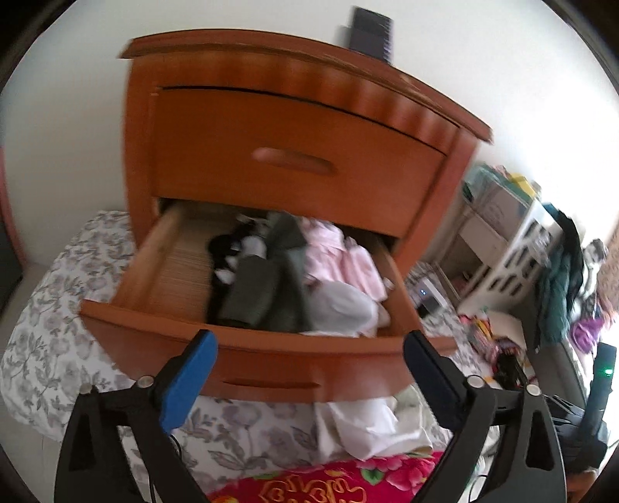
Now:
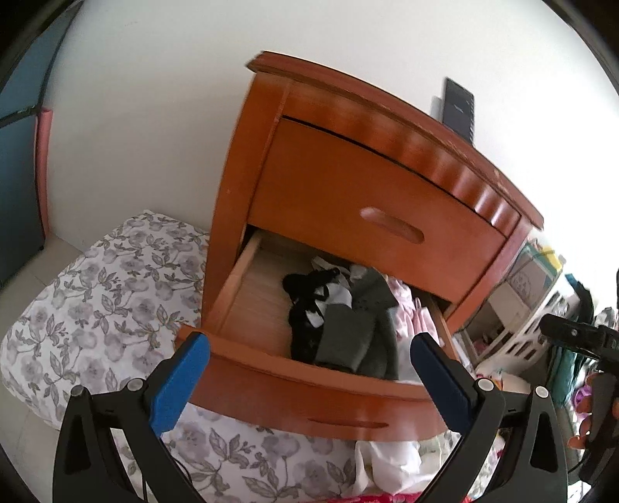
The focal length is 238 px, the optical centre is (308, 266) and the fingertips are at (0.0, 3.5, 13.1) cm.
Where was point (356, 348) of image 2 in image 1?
[256, 299]
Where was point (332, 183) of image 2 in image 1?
[217, 135]
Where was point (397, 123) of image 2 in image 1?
[267, 55]
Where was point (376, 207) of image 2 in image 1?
[270, 146]
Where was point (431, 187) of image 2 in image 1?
[329, 111]
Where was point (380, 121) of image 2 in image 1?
[249, 59]
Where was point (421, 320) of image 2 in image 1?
[351, 261]
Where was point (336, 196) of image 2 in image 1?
[225, 147]
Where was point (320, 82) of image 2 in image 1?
[183, 46]
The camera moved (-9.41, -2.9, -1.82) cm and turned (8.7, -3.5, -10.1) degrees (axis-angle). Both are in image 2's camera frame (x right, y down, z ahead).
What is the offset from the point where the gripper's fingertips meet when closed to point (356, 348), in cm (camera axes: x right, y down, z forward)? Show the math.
In image 1: (256, 299)
Lens distortion: small
Corrected for the turn = (256, 299) rotated by (-8.7, 3.5, 10.1) degrees = (261, 327)
Parallax in x = 261 − 356 = -95 px
Pixels from centre = 261 − 308 = -47 px
Depth = (focal length × move right − pixels from centre × move ahead) ÷ parallax = (238 × (-9.41) − (-47) × (-1.82)) ÷ (-95) = (-2239.58 − 85.54) ÷ (-95) = -2325.12 ÷ (-95) = 24.5 cm
Right of the camera ≈ 5.2 cm
Down from the camera ≈ 8.9 cm
Offset = (right, down, depth) − fingertips = (5.2, 8.9, 24.5) − (0.0, 3.5, 13.1) = (5.2, 5.4, 11.4) cm
Would closing now pinch that exact spot? no
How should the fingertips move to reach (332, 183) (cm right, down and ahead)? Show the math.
In image 1: (217, 135)
Lens distortion: too large to triangulate
Depth ≈ 27.6 cm
Right of the camera ≈ 2.9 cm
Down from the camera ≈ -10.1 cm
Offset = (right, down, depth) − fingertips = (2.9, -10.1, 27.6) − (0.0, 3.5, 13.1) = (2.9, -13.6, 14.5) cm
Would closing now pinch that exact spot? no
